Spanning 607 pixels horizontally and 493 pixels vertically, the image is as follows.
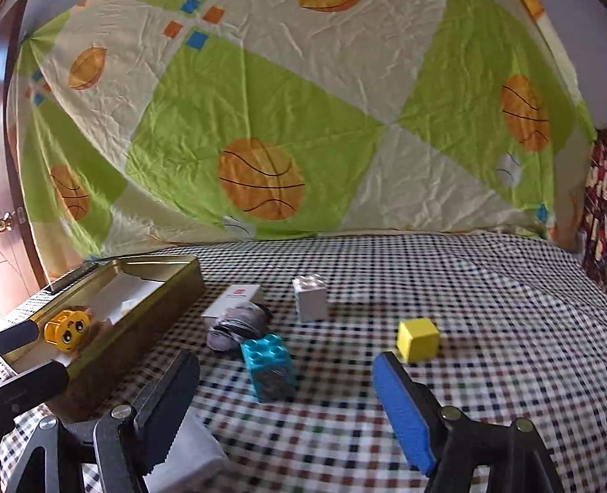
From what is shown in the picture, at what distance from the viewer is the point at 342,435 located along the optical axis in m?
0.154

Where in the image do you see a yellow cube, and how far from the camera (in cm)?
(417,339), 20.5 cm

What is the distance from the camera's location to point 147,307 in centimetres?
26.1

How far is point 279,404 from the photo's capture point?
0.609ft

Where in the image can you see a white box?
[236,302]

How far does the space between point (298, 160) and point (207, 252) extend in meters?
0.250

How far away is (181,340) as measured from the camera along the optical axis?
27.0cm

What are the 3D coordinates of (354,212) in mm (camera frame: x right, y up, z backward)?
(91, 62, -498)

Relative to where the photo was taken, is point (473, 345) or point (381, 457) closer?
point (381, 457)

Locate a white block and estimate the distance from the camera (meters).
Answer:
[310,303], 0.283 meters

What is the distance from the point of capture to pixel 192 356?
0.325ft

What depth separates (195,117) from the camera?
456 mm

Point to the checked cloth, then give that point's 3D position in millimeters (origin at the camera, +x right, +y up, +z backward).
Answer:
(487,377), at (157, -102, -178)

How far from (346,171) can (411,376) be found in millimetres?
362

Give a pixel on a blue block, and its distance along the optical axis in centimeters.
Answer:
(268, 368), 18.1 centimeters

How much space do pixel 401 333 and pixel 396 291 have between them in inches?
4.27

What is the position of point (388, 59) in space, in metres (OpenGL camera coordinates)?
(0.152, 0.332, -0.396)

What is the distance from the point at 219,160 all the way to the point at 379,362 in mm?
469

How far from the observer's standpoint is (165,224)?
565mm

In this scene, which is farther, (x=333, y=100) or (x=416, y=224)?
(x=416, y=224)

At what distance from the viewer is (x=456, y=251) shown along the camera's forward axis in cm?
42.0

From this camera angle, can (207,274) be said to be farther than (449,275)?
Yes
